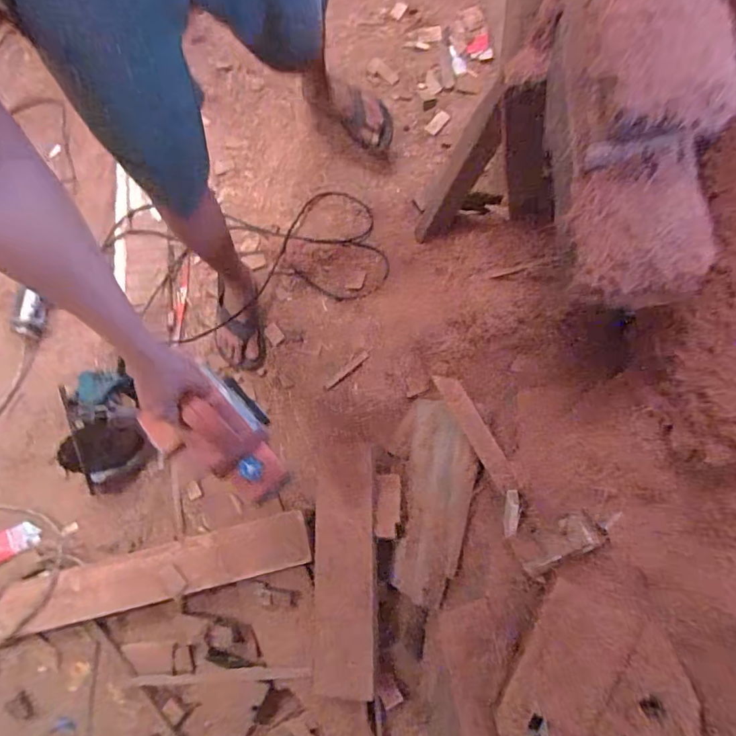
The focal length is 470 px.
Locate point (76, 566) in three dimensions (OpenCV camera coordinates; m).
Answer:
(-0.676, 0.462, 1.041)

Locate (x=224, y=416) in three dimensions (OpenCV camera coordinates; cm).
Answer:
(-19.8, 6.8, 63.7)

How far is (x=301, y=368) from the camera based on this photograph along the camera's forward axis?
1168 millimetres

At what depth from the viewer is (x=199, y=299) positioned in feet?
4.062

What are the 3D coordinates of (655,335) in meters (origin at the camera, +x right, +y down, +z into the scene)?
(0.453, -0.047, 0.776)

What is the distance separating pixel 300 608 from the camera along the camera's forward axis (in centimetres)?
96.6

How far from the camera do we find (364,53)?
1.531 metres

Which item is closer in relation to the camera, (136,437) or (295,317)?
(136,437)

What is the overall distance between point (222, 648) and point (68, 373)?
770 mm

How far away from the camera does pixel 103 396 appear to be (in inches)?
40.59

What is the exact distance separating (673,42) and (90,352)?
1.248m

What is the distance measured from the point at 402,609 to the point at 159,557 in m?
0.544

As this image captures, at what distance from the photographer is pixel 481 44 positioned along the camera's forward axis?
5.084ft

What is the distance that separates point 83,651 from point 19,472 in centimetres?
46.0

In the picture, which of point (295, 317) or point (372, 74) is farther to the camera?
point (372, 74)

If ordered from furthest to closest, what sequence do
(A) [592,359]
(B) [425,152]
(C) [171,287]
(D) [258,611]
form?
(B) [425,152]
(C) [171,287]
(D) [258,611]
(A) [592,359]

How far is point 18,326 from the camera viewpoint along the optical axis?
114.9 cm

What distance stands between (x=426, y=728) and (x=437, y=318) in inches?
34.37

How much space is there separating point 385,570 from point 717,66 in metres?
0.937

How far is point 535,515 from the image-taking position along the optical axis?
0.814 metres

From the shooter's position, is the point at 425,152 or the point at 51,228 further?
the point at 425,152

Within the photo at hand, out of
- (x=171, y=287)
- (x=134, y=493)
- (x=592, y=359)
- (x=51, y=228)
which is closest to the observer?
(x=51, y=228)

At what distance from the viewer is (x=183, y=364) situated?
585 millimetres
